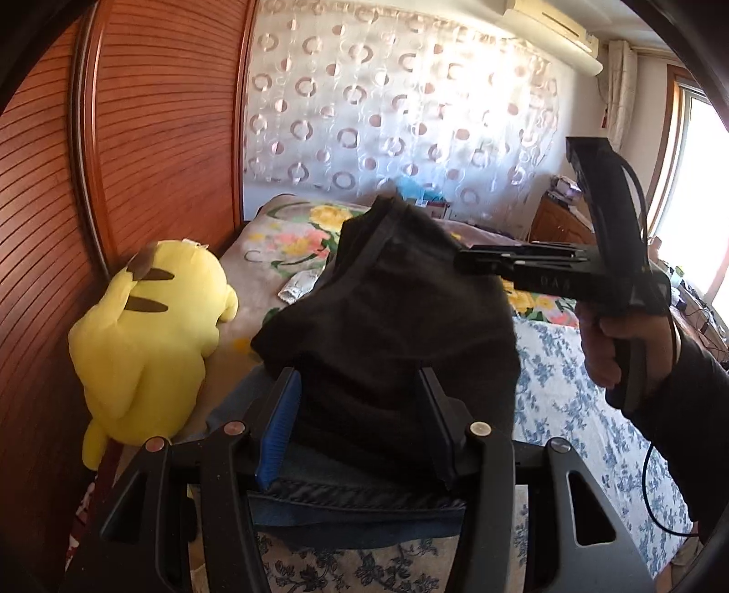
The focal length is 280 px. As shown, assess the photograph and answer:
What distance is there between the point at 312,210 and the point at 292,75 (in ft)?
3.793

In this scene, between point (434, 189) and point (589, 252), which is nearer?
point (589, 252)

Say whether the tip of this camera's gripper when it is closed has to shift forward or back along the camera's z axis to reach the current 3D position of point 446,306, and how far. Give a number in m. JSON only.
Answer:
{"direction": "forward", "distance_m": 0.030}

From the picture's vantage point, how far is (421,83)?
4.504 feet

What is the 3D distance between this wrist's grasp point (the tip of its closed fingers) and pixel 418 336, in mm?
40

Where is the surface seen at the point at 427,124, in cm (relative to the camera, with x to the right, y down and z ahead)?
(46.8, -123.0, 156.8)

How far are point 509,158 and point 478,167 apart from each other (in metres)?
0.267

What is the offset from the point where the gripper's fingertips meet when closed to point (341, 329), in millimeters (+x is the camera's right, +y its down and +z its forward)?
(-8, -24, 12)

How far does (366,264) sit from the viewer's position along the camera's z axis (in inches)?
7.47

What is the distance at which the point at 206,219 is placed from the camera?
79.3cm

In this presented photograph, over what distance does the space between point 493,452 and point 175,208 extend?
0.800 meters

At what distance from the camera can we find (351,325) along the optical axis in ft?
0.479

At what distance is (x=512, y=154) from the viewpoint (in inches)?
63.11

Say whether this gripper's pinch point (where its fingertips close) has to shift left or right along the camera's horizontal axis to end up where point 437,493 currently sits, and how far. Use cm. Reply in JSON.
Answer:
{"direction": "right", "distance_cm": 3.2}

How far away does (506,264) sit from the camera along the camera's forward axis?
0.194m

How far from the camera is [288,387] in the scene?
9.8 cm

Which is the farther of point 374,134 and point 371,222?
point 374,134

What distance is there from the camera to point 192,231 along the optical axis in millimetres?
711

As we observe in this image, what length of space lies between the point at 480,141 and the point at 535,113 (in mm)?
542

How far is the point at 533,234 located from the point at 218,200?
223.3 cm

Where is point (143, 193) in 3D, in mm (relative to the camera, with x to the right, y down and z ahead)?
(-471, -251, 449)

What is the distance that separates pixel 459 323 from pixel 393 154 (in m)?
1.894

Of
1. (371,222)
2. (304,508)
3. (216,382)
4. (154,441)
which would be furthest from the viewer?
(216,382)

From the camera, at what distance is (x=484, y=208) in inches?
74.17

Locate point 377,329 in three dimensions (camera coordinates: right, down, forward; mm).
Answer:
(10, 11, 145)

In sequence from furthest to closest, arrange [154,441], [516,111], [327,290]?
[516,111] > [327,290] > [154,441]

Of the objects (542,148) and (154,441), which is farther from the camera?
(542,148)
